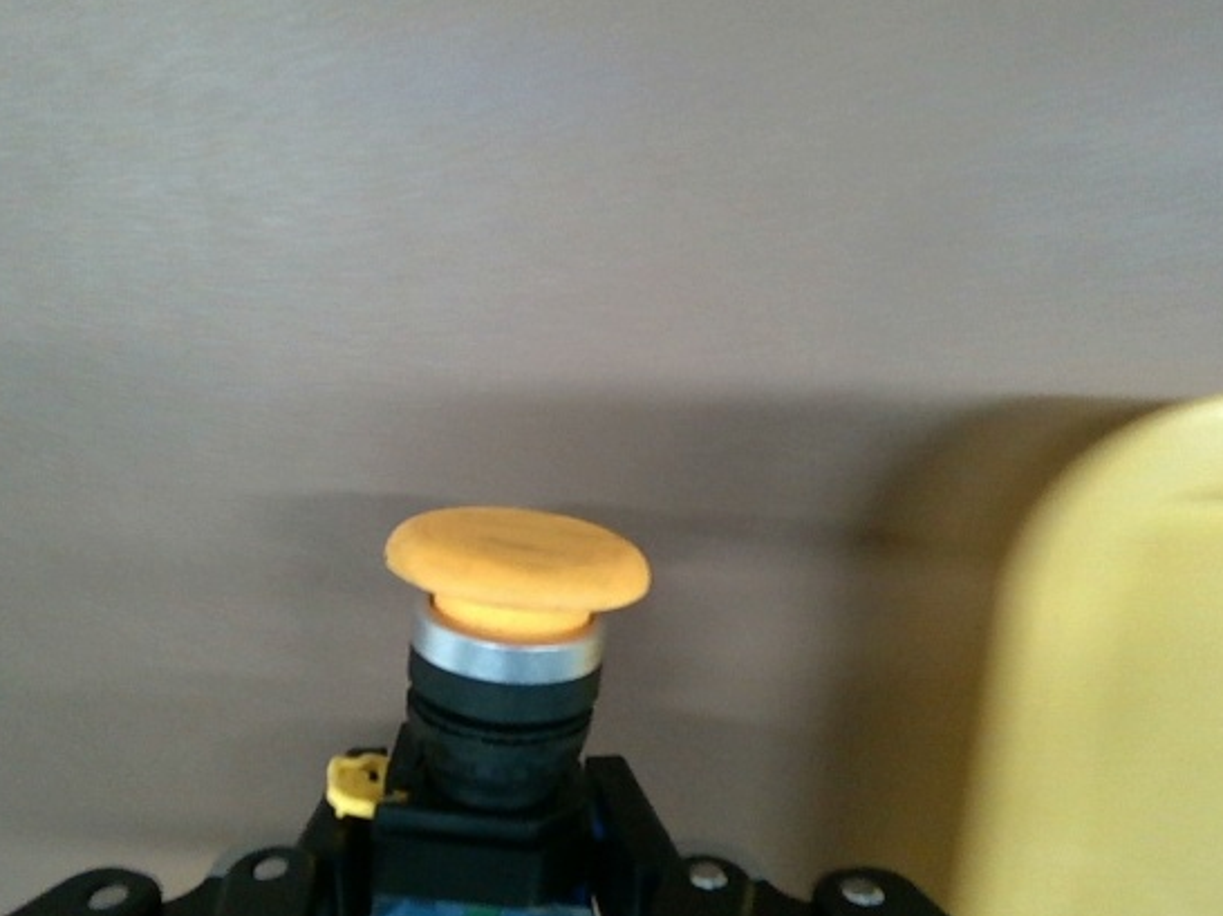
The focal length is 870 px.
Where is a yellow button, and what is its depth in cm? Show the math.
Position in the image: (511, 574)
Opposite edges: (389, 565), (648, 585)
Apparent span = √((648 − 389)² + (585 − 565)²) = 260 px
Real span ≈ 3.9 cm
Distance = focal length × real span ÷ apparent span = 870 × 3.9 ÷ 260 = 13.1 cm
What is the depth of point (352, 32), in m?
0.16
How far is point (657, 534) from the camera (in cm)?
17.4
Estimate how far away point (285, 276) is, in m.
0.17
